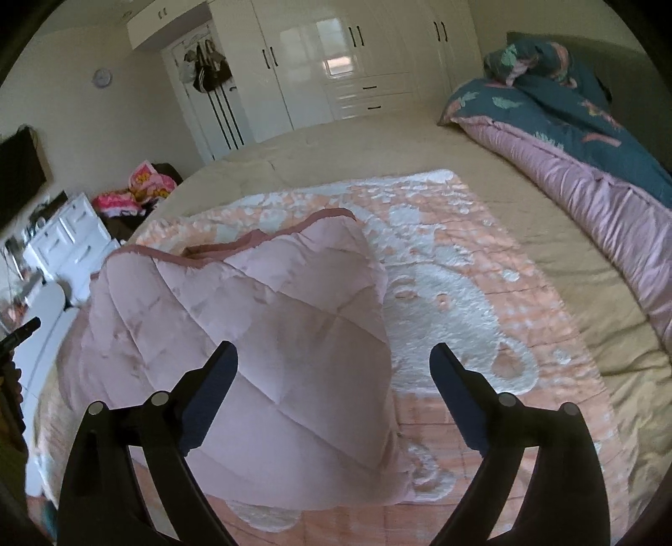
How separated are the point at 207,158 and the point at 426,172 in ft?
10.802

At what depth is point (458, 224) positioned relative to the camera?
38.7 centimetres

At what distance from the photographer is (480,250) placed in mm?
333

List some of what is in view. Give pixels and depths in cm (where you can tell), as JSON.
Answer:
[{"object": "large pink quilted blanket", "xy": [261, 328]}, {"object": "beige sheet", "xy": [546, 234], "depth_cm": 32.6}]

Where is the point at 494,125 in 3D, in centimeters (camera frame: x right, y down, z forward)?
(45.3, -42.3, 52.9)

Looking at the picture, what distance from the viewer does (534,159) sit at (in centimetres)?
41.0

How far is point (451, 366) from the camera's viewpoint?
8.4cm

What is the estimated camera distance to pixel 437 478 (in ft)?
0.503

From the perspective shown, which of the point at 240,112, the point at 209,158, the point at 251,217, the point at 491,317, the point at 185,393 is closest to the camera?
the point at 185,393

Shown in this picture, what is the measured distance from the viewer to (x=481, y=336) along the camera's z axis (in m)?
0.242

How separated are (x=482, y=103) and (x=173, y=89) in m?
3.399

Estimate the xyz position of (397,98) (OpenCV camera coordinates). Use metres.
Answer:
(0.592, -1.646, 1.928)

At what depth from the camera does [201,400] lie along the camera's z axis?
7.1 cm

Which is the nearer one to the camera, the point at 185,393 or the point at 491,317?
the point at 185,393

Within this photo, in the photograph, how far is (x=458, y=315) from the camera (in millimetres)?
270

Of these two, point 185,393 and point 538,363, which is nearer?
point 185,393

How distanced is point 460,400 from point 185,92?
3.646 metres

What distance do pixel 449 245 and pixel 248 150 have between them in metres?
1.346
